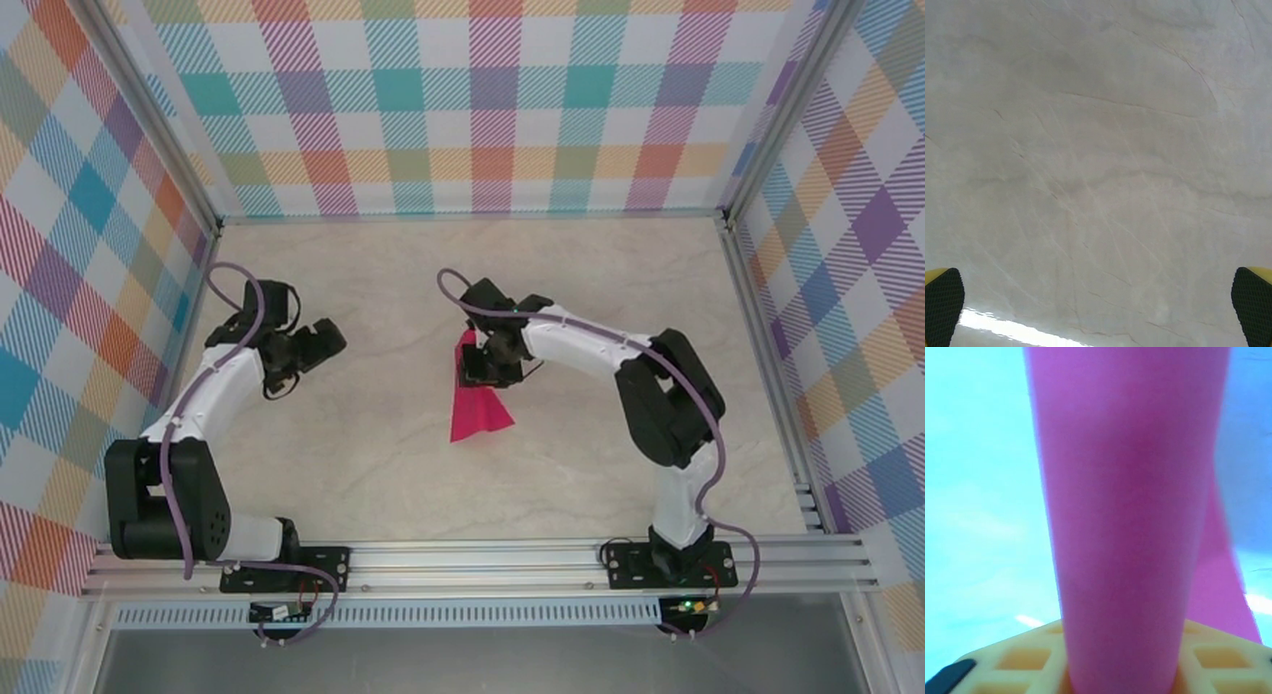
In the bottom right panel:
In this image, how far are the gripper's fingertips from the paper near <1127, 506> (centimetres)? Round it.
Something like 6 cm.
